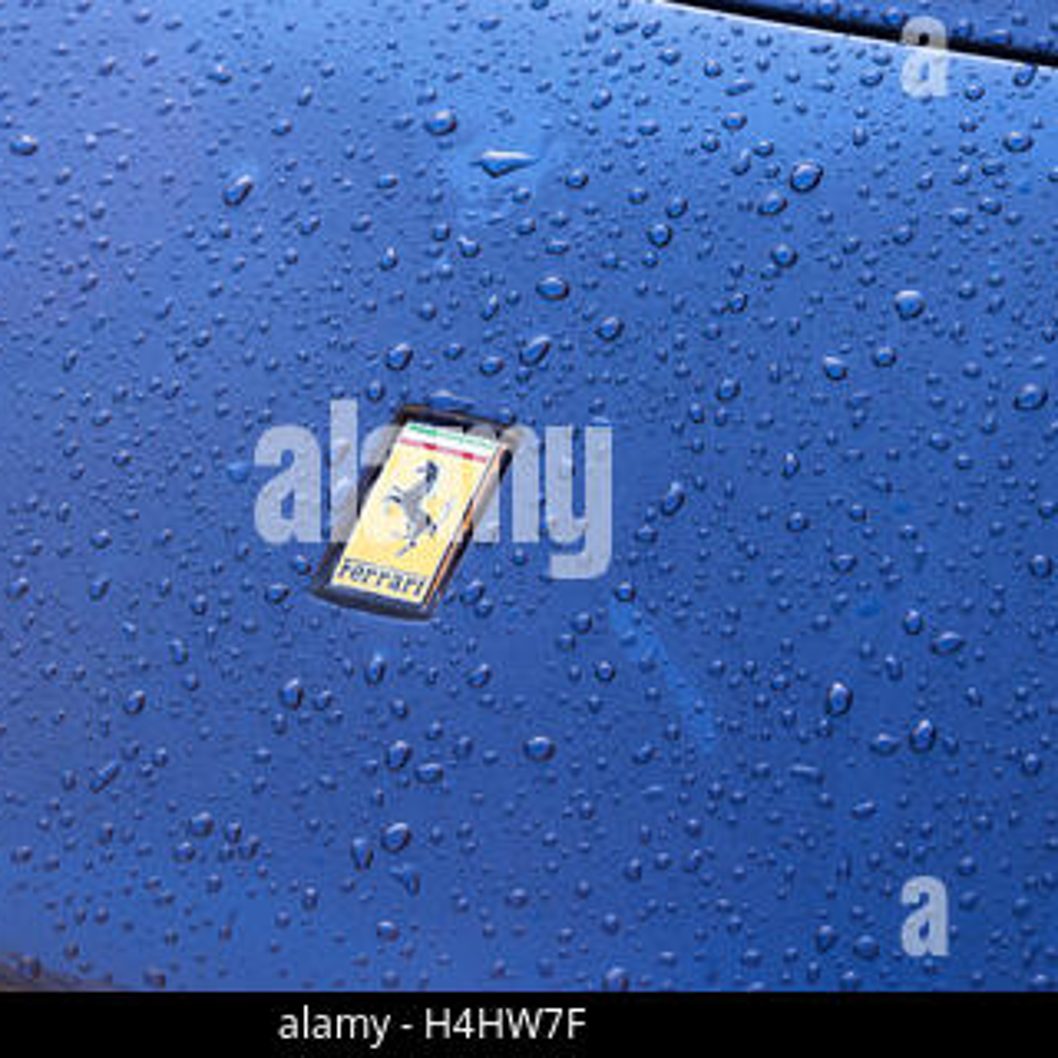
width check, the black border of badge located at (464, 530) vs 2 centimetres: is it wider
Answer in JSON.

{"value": true}

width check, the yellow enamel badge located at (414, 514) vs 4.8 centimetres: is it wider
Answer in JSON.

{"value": false}

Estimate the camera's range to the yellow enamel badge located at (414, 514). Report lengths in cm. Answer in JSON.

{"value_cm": 51.1}

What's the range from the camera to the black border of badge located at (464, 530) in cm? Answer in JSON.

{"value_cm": 50.9}

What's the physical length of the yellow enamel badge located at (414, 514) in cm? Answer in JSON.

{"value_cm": 5.3}

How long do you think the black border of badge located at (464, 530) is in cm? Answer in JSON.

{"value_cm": 5.5}

